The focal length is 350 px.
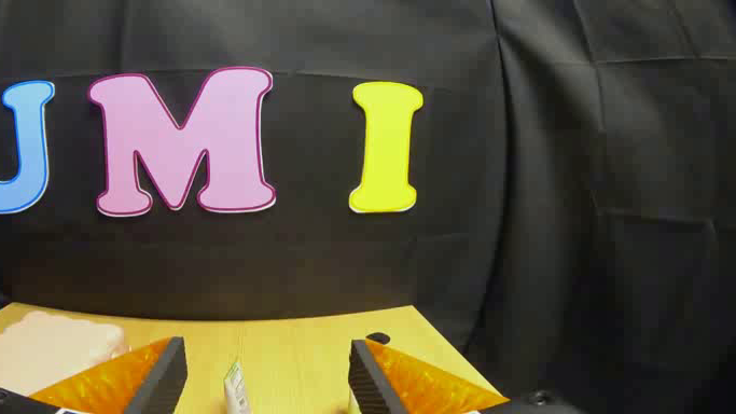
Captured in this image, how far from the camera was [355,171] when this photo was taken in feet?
2.28

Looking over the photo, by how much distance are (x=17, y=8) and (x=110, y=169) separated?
1.623 ft

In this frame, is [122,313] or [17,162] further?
[122,313]

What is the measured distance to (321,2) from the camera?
60.0 cm

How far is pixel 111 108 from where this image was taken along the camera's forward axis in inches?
18.48

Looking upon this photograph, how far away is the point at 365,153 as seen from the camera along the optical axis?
0.69 metres

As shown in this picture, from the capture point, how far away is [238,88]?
562 millimetres

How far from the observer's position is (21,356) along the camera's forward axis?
0.24 m

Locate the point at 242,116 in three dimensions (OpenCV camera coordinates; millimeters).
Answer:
(-220, -186, 576)

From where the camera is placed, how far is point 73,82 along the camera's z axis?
16.65 inches

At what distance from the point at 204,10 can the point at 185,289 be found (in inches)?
25.86

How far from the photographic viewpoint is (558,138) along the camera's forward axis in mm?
746

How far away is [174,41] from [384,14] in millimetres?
452

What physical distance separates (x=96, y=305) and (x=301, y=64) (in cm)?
76.3

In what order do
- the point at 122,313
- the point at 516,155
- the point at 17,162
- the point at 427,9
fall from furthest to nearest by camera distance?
the point at 516,155
the point at 427,9
the point at 122,313
the point at 17,162

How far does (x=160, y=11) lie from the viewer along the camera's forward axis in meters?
0.47

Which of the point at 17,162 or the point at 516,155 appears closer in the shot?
the point at 17,162

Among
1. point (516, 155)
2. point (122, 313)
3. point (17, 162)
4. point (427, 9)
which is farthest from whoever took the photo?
point (516, 155)

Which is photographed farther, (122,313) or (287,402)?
(122,313)

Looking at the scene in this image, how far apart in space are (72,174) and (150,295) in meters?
0.34

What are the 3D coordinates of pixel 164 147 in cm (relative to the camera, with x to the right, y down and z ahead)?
(-35.7, -12.2, 53.0)

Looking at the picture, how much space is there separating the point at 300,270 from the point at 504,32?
34.49 inches

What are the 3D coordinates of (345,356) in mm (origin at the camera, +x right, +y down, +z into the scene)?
(-26, 334, 632)
